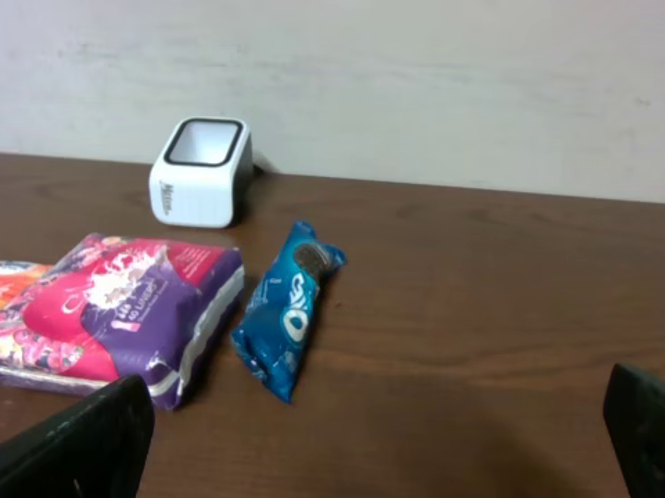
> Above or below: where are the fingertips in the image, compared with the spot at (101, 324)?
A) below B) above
A
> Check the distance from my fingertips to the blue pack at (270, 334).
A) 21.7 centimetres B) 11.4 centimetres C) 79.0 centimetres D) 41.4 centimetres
A
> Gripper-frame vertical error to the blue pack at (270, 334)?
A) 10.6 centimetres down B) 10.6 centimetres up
A
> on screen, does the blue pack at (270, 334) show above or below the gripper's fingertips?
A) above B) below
A
